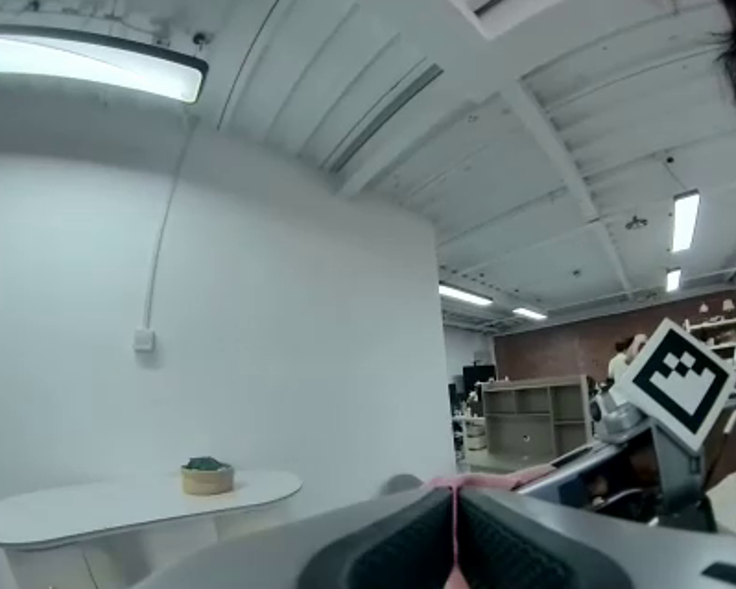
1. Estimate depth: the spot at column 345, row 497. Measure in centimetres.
137.1
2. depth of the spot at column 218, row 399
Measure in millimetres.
1250
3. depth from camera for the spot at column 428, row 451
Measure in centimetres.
179.1
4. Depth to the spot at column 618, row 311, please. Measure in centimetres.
321.7
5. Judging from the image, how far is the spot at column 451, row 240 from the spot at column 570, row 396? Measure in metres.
1.990
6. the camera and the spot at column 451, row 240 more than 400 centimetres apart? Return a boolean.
false
